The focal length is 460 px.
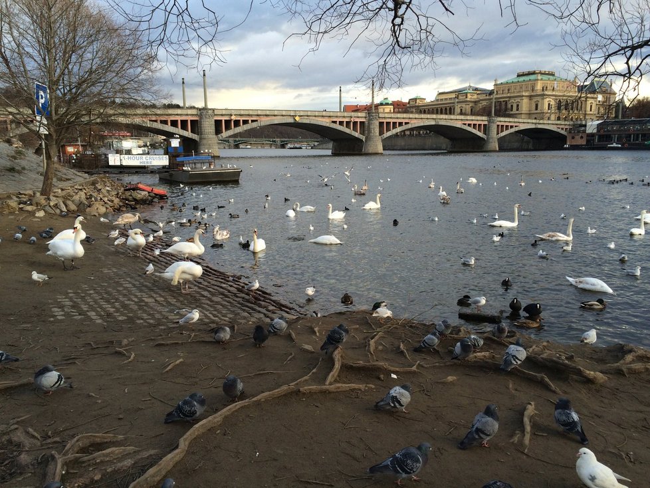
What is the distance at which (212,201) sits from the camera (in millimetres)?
31328

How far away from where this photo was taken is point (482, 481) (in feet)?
13.3

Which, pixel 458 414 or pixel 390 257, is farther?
pixel 390 257

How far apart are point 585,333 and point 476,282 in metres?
4.15

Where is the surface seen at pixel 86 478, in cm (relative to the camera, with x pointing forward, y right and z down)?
(382, -198, 194)

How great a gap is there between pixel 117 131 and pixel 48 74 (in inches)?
1544

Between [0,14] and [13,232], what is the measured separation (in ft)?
21.9

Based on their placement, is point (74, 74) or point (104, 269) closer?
point (104, 269)

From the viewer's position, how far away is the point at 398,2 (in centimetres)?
410

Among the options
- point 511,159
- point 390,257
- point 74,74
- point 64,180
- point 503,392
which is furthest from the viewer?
point 511,159

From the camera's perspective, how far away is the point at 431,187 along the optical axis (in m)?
36.4

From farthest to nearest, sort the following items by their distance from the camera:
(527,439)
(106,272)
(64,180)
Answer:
(64,180)
(106,272)
(527,439)

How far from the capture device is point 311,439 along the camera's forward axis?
4.51m

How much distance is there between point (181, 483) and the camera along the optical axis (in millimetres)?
3803

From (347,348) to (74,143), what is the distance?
7096 cm

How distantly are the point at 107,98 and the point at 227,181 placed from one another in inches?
915

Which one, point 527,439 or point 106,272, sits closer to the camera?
point 527,439

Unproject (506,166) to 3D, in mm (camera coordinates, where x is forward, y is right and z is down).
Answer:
(58406, 23067, -9826)

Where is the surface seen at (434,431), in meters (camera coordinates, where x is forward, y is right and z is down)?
(4.81, 1.15, 1.95)

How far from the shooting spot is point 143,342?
23.4 ft

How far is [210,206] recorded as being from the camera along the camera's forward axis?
94.4 feet

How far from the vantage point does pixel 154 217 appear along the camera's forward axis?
24.3 metres

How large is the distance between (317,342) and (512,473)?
366 cm
